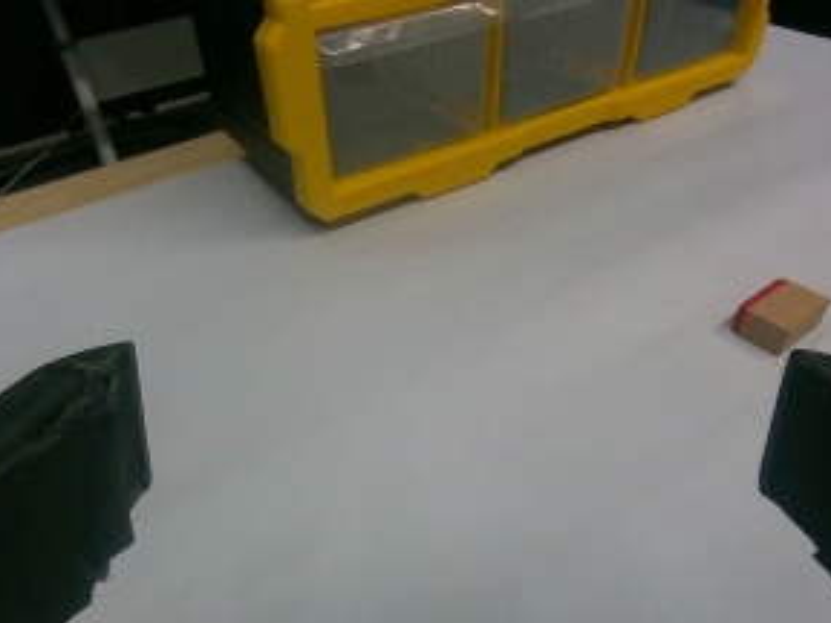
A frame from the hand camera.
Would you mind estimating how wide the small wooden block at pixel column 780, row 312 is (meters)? It's about 0.03 metres across.
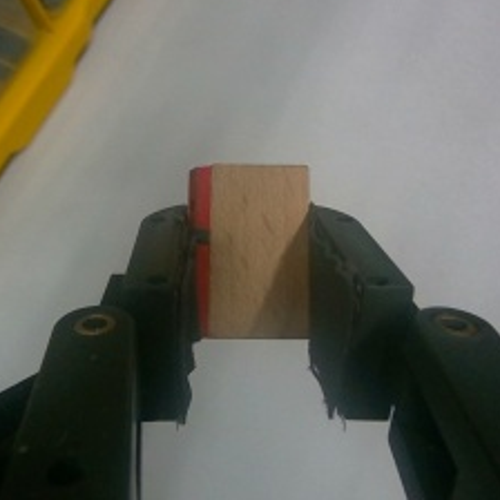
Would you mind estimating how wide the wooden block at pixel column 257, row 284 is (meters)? It's about 0.02 metres across.
